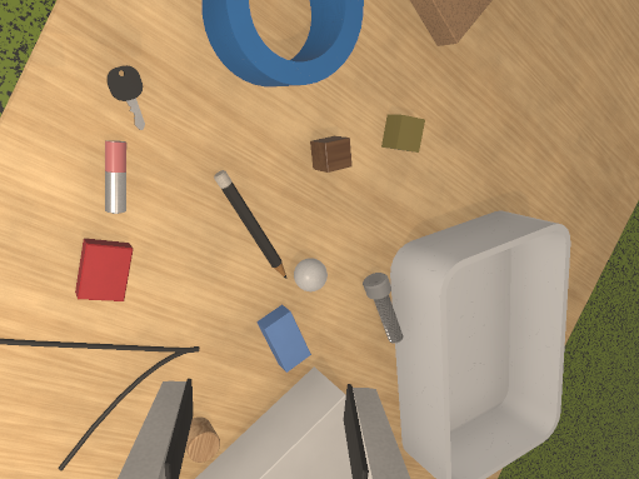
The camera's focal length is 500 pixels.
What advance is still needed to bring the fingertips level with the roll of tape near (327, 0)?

Approx. 315 millimetres

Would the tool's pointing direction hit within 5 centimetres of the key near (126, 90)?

No

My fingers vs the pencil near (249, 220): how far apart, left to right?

Left: 23 millimetres

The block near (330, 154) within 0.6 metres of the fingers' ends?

Yes

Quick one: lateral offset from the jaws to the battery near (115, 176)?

Left: 112 millimetres

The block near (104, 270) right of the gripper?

No

